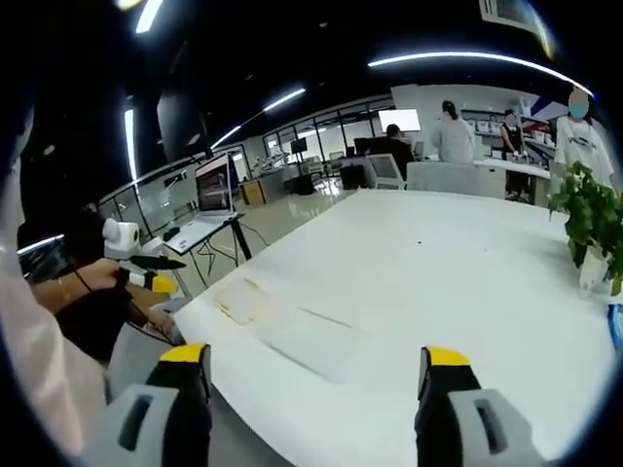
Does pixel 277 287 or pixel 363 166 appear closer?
pixel 277 287

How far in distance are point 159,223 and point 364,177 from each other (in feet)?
17.673

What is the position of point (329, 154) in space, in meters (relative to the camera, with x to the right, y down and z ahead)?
(0.435, -2.512, 4.996)

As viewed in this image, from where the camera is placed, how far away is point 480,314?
0.902 ft

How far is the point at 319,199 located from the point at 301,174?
1.346m

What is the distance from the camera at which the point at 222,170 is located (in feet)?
2.220

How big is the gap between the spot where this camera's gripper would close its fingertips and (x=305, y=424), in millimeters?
203

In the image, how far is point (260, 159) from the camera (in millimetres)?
4984

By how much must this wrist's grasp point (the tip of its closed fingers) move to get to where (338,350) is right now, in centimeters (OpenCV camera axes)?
(3.1, 11.7, 18.7)

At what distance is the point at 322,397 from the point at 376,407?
0.080m

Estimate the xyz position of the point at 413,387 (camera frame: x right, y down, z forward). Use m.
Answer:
(0.143, 0.198, 0.217)

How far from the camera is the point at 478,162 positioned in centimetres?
173.5

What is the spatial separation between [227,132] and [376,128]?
13.633ft

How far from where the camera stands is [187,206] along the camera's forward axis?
16.137 ft

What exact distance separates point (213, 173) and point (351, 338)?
2.513 ft

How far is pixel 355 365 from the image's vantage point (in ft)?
0.922

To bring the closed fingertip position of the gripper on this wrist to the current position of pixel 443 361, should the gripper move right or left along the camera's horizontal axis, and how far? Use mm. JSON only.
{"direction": "right", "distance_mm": 52}

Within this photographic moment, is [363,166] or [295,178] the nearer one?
[363,166]

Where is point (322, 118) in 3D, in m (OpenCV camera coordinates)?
(0.269, -3.654, 4.866)

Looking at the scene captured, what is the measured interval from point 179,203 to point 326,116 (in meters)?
4.771

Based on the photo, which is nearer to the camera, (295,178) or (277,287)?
(277,287)

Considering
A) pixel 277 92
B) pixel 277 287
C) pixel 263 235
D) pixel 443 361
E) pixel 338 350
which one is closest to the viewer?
pixel 443 361

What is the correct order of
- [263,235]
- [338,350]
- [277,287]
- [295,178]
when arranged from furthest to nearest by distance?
[295,178] > [263,235] > [277,287] > [338,350]

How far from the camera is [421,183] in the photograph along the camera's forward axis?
3.304ft

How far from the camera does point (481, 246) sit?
1.455ft

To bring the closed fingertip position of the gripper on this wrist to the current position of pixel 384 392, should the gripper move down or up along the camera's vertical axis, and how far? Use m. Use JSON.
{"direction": "down", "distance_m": 0.149}

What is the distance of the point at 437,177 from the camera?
939mm
